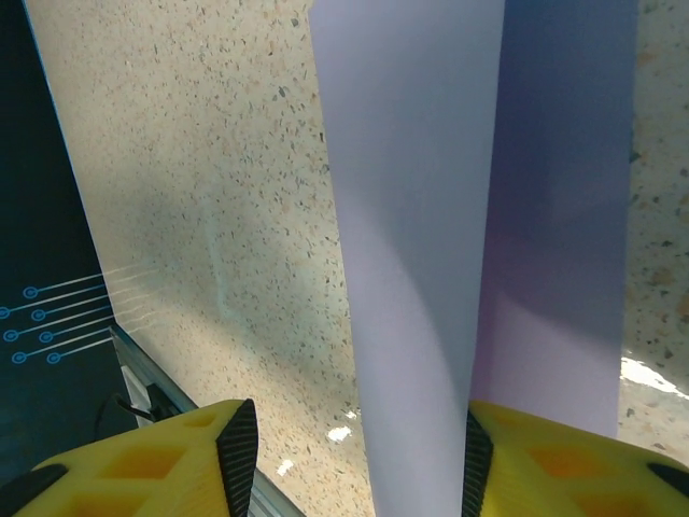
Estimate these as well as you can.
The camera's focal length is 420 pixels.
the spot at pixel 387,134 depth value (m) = 0.137
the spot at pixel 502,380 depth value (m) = 0.127
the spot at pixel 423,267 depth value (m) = 0.141
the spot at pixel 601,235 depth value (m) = 0.096
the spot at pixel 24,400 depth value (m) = 0.638
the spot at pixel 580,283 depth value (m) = 0.102
